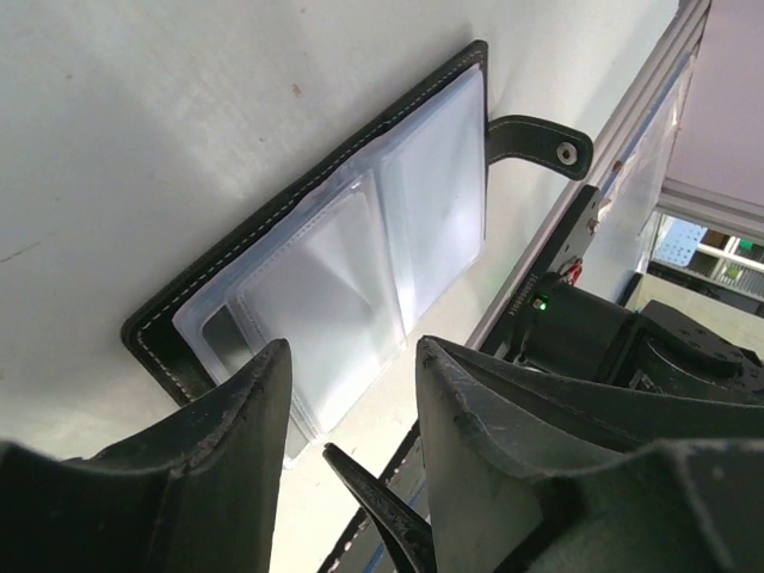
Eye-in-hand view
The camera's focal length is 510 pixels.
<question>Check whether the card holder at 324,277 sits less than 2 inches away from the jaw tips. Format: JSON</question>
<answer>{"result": true}</answer>
